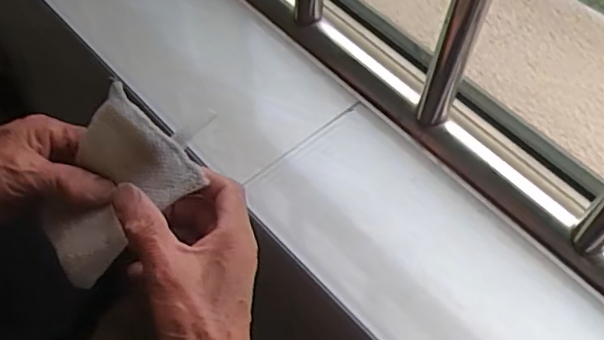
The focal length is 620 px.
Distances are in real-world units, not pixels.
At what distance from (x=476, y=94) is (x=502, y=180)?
138 mm

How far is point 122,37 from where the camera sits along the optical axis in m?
0.719

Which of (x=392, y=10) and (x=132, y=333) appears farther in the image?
(x=132, y=333)

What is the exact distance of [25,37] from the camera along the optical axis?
899mm

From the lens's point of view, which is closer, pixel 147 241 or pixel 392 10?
pixel 147 241

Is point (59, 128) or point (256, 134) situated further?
point (256, 134)

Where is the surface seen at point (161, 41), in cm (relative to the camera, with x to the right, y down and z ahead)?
(-15.5, -14.2, 68.9)

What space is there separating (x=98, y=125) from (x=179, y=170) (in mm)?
72

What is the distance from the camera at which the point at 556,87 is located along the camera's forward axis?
65.3cm

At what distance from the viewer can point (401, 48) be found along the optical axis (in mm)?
578

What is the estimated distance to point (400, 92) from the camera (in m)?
0.440

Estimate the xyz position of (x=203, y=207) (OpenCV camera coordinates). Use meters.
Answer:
(-0.068, 0.026, 0.430)

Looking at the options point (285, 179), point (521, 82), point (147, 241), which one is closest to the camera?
point (147, 241)

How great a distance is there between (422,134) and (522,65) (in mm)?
292

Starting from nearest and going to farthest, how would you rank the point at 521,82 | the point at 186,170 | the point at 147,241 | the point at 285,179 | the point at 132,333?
1. the point at 147,241
2. the point at 186,170
3. the point at 285,179
4. the point at 521,82
5. the point at 132,333

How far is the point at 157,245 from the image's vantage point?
36.3cm

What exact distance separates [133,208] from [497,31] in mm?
497

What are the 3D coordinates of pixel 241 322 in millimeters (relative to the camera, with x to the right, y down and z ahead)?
(-36, 91, 372)

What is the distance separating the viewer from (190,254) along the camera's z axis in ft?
1.221

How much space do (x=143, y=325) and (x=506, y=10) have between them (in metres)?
0.612

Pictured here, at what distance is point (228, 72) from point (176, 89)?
61 millimetres

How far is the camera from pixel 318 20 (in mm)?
465

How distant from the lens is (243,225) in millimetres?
390
